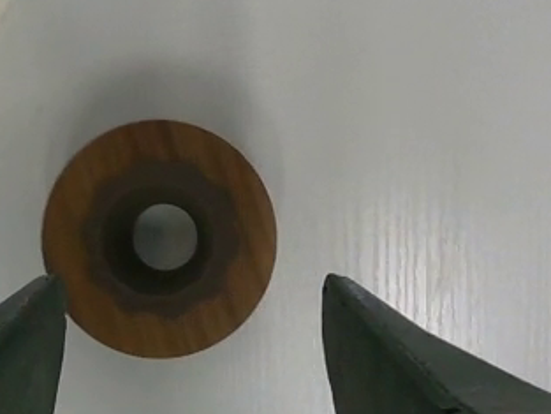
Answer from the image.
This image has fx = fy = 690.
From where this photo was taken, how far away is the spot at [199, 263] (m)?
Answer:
0.292
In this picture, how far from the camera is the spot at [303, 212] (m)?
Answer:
0.309
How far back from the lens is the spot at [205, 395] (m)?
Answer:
0.307
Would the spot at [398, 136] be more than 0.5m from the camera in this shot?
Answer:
No
